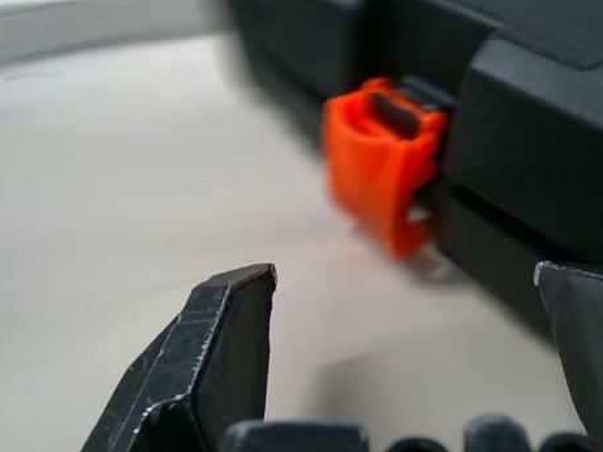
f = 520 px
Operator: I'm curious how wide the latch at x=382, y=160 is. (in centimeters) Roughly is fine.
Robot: About 3 centimetres.
